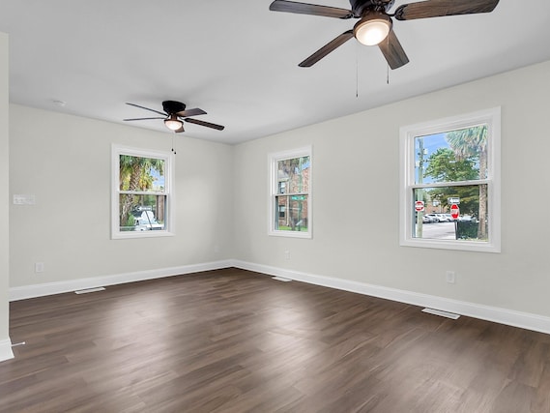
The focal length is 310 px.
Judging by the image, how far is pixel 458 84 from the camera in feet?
11.8

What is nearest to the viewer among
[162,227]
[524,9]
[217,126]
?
[524,9]

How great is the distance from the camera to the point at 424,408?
188 cm

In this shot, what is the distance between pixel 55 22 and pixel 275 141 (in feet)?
12.8

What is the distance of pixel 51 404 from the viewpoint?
191 centimetres

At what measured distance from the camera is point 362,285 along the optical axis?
446 cm

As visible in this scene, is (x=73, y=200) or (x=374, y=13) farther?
(x=73, y=200)

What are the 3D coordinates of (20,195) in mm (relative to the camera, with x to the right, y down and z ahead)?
(-3485, -145, 4252)

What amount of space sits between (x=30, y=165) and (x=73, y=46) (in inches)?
94.9

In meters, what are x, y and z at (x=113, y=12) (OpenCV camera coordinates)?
(-1.19, -1.44, 2.29)

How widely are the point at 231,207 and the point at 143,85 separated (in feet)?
11.7

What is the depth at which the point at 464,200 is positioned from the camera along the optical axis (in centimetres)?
364

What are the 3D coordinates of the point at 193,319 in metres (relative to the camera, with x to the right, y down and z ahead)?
(-0.90, 1.26, 3.44)

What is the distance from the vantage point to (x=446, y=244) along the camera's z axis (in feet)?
12.2

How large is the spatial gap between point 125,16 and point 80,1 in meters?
0.29

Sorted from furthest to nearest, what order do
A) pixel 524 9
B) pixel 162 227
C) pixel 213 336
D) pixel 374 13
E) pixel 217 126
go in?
pixel 162 227
pixel 217 126
pixel 213 336
pixel 524 9
pixel 374 13

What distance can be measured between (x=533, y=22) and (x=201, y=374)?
368cm

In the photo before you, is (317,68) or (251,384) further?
(317,68)

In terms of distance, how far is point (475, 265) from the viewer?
347 cm

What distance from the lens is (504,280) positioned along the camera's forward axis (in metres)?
3.26

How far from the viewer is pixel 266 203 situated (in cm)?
609

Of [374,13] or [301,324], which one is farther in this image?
[301,324]

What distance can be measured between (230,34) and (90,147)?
346 centimetres
